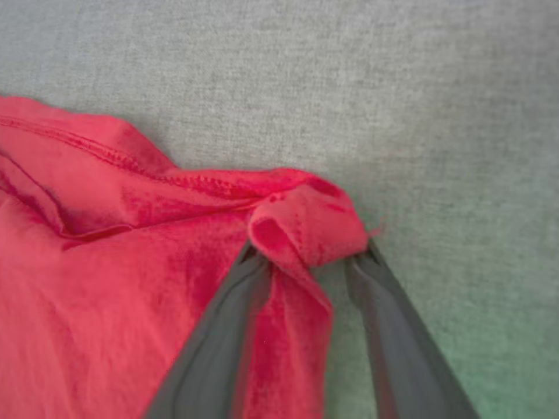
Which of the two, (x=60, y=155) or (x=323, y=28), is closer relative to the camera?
(x=323, y=28)

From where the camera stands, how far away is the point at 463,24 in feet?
0.25

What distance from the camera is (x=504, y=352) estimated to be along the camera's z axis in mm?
74

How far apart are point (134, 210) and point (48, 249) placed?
2.07 inches

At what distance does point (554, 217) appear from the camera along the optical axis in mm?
69

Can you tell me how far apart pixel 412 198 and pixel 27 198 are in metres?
0.17

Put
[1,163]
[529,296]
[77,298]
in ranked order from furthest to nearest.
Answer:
[1,163]
[77,298]
[529,296]

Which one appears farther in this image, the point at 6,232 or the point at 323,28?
the point at 6,232

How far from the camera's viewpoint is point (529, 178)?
70mm

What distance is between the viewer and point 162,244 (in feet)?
0.36

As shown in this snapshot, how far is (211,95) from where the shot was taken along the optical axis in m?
0.10

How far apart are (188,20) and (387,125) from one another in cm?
8.5

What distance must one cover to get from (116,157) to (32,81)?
0.236 feet

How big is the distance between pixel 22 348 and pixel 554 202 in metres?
0.23

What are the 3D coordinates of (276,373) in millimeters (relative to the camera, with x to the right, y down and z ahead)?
(-1, 57, 99)

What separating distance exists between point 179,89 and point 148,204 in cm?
4.5

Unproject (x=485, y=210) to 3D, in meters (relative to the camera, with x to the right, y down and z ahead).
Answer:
(0.058, 0.000, 0.074)

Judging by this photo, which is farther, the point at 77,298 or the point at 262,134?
the point at 77,298

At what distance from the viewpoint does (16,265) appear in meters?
0.14

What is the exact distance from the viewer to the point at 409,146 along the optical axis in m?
0.08

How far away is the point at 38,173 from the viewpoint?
0.14 meters

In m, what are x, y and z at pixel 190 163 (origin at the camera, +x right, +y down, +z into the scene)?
(-0.032, -0.017, 0.106)

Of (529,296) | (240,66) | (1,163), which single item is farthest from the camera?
(1,163)
